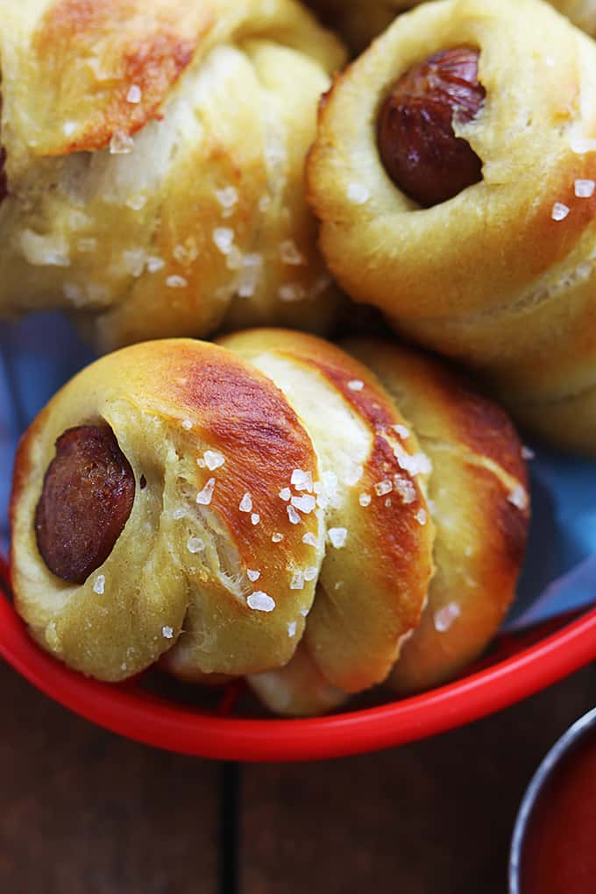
how wide would u say the golden brown crust located at (282, 519) is
(in cm)
5.9
How far off is the golden brown crust located at (282, 519) from the hot dog sausage located at (83, 501) (cm)?
3.1
